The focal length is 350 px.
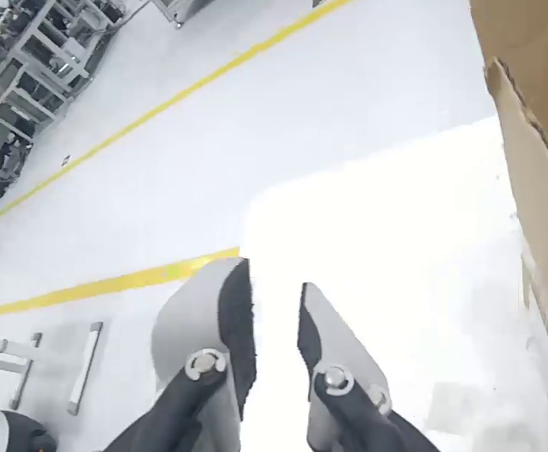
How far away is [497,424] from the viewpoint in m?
0.28

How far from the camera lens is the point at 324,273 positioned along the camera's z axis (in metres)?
0.46

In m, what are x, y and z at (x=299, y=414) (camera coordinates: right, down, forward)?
(0.031, 0.219, 0.377)

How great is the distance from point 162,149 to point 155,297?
110.6 centimetres

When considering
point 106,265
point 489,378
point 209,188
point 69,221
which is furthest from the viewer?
point 69,221

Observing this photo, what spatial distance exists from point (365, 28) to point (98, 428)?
221.1 cm

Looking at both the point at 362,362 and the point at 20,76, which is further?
the point at 20,76

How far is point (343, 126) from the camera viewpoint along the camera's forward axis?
1509 mm

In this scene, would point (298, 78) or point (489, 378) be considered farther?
point (298, 78)

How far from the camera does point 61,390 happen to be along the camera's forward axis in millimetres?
1721

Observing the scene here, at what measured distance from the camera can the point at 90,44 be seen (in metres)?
4.53

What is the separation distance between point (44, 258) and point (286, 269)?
2873 mm

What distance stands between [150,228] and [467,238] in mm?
1842

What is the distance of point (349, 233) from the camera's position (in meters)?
0.47

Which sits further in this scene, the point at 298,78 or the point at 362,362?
the point at 298,78

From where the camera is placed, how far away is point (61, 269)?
241.5 centimetres

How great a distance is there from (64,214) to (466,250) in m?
3.17

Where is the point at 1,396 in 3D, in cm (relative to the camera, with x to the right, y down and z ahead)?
(-181.3, 109.7, 206.6)

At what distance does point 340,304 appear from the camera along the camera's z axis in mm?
425

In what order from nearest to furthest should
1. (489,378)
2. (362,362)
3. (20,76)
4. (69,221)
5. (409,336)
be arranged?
(362,362)
(489,378)
(409,336)
(69,221)
(20,76)

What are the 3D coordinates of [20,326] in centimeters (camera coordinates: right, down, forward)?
(-183.5, 70.8, 237.4)

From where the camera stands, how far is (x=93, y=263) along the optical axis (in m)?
2.19

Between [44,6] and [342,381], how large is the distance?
5393 millimetres
